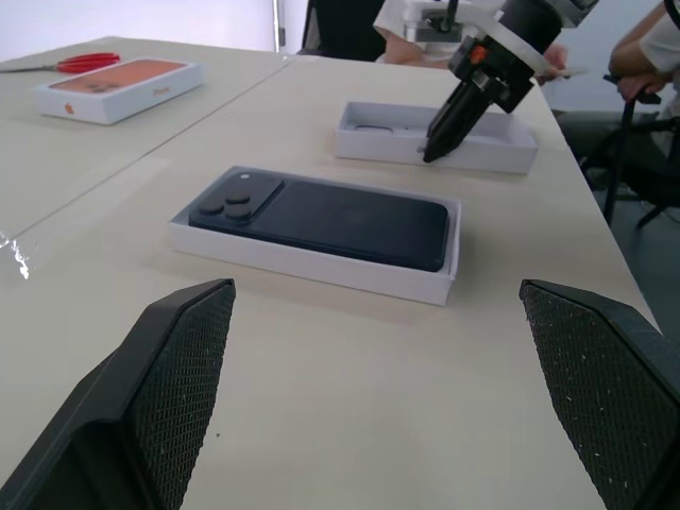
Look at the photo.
Is the spot at (177,394) nearer the camera than the spot at (145,98), or is it the reverse?
A: the spot at (177,394)
B: the spot at (145,98)
A
How far is the spot at (453,180) to the spot at (546,308)?
A: 19.5 in
B: 11.3 in
C: 3.8 in
D: 6.6 in
B
Tell me the distance between the camera and the spot at (546,308).
A: 3.5 in
B: 5.7 in
A
Give me the direct distance from the spot at (177,394) to the spot at (145,98).
A: 12.5 in
B: 29.2 in
C: 19.1 in
C
Is the spot at (599,222) or the spot at (149,495) the nearer one?
A: the spot at (149,495)
B: the spot at (599,222)
A
Calculate the distance from the spot at (149,439) to the spot at (599,222).
A: 7.1 in
B: 3.7 in
C: 13.6 in
D: 1.9 in
C
what depth is the spot at (453,180) at
A: 14.2 in
B: 6.8 in
A
